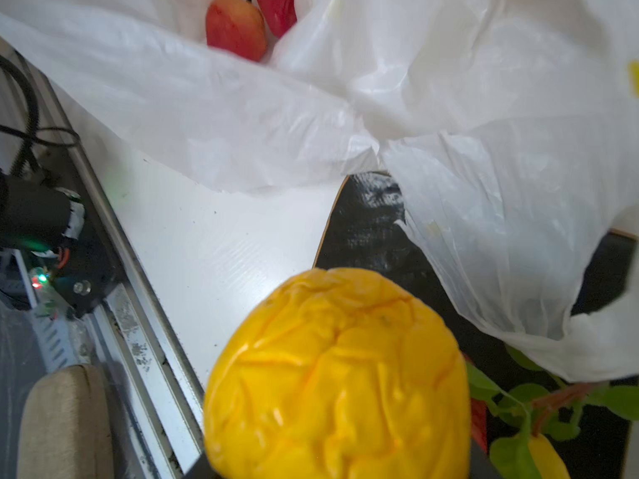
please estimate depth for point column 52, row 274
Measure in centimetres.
about 31.0 cm
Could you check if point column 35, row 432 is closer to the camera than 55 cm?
yes
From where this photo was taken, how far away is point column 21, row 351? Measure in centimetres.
about 31.9 cm
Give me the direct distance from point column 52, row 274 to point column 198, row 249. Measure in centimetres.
about 16.2 cm
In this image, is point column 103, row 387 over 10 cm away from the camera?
yes
